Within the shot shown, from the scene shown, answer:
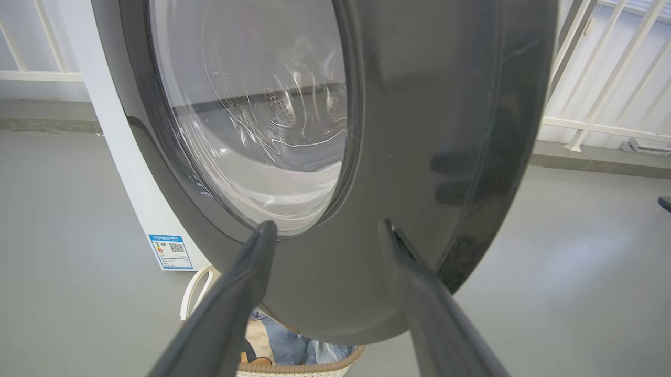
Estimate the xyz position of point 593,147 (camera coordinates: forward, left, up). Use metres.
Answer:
(1.481, -1.540, 0.225)

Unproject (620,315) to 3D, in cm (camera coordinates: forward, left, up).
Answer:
(60.8, -71.8, -32.9)

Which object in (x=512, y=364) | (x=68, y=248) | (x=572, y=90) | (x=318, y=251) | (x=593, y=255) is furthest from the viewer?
(x=572, y=90)

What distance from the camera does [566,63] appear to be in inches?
49.76

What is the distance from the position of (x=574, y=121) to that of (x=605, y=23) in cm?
49.0

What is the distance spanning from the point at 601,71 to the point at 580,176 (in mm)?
548

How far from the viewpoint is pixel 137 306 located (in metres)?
0.516

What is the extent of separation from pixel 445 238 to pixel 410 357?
49.1 centimetres

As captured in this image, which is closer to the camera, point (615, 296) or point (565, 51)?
point (615, 296)

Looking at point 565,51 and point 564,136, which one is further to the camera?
point 564,136

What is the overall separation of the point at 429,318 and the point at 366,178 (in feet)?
0.273

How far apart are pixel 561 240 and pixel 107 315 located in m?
1.256

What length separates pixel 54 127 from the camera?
108.6 centimetres

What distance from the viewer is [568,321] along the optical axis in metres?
0.586

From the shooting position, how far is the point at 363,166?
0.463ft

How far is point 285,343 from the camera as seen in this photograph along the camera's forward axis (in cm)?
42.5

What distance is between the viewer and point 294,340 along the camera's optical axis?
429mm

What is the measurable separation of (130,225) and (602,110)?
7.155 ft

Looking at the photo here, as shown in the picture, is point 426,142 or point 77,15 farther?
point 77,15

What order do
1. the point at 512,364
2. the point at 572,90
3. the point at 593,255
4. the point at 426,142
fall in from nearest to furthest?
the point at 426,142
the point at 512,364
the point at 593,255
the point at 572,90

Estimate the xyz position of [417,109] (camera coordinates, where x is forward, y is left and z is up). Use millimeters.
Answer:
(108, -35, 31)

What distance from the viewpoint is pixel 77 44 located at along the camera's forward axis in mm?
320

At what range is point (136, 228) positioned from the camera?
0.688 meters
